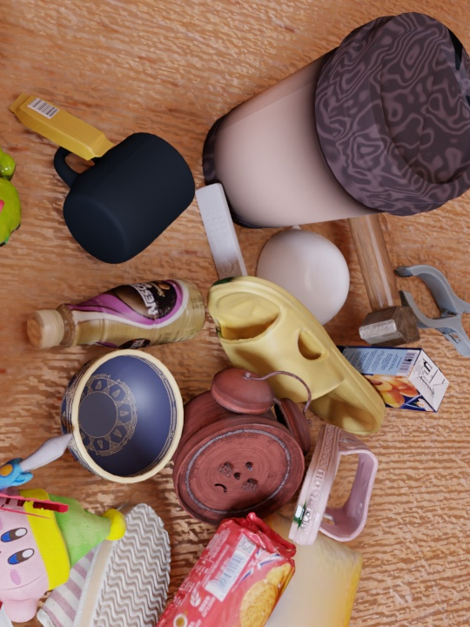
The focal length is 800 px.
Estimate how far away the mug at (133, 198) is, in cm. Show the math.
Edge pixels: (65, 198), (193, 198)
Real size across the line of sight: about 11.5 cm
Size in the image = 193 - 65 = 128 px
Depth = focal length * real size / size in the image = 800 * 11.5 / 128 = 71.9 cm
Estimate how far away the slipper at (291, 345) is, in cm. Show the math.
Edge pixels: (209, 291), (384, 417)
Real size across the line of sight: about 21.6 cm
Size in the image = sqrt((384 - 209)^2 + (417 - 291)^2) = 216 px
Depth = focal length * real size / size in the image = 800 * 21.6 / 216 = 80.0 cm
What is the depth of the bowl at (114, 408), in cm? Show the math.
Edge pixels: (122, 349), (122, 483)
Real size across the line of sight: about 11.7 cm
Size in the image = 483 - 349 = 134 px
Depth = focal length * real size / size in the image = 800 * 11.7 / 134 = 69.9 cm
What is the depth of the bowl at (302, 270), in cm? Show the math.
Edge pixels: (265, 242), (345, 302)
Real size across the line of sight: about 10.7 cm
Size in the image = sqrt((345 - 265)^2 + (302 - 242)^2) = 100 px
Depth = focal length * real size / size in the image = 800 * 10.7 / 100 = 85.6 cm
